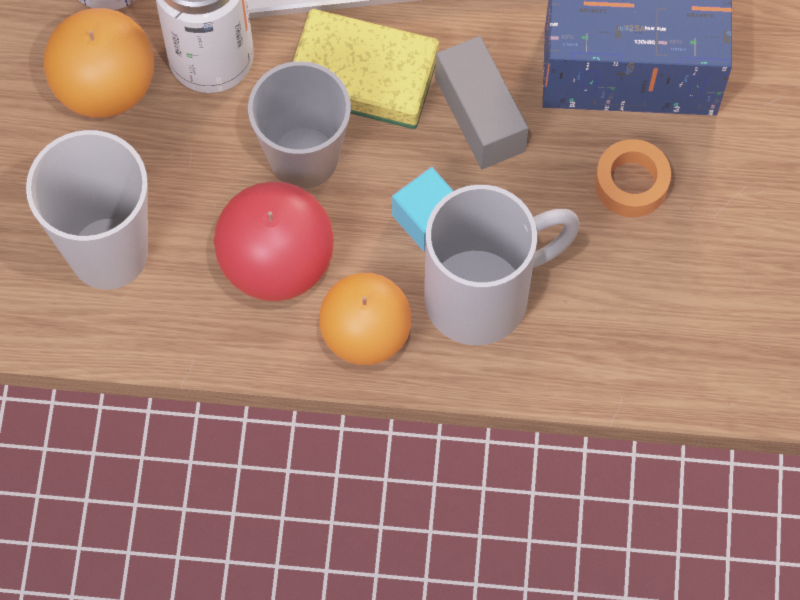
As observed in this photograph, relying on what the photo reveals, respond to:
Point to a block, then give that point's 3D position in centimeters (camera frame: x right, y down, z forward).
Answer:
(419, 204), at (1.3, -6.4, 146.0)

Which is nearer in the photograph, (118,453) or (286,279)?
(286,279)

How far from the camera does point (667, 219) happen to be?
4.903 feet

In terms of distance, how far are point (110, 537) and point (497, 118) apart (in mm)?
952

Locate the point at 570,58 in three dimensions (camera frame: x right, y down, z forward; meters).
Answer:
(0.114, -0.161, 1.455)

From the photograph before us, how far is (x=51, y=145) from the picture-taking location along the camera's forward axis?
138.9 cm

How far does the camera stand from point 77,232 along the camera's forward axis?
148.2 centimetres

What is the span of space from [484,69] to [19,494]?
0.989 m

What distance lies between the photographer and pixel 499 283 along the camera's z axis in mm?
1363

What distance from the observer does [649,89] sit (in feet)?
4.888

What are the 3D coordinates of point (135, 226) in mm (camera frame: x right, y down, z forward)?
(-168, -47, 1389)

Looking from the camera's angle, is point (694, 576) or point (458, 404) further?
point (694, 576)

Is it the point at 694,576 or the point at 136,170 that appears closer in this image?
the point at 136,170

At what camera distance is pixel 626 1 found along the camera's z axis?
1470mm

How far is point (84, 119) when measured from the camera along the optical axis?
1.521m

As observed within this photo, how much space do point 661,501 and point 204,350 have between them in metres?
0.939

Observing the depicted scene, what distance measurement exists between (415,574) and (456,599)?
0.050 m

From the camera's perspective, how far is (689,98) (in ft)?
4.919
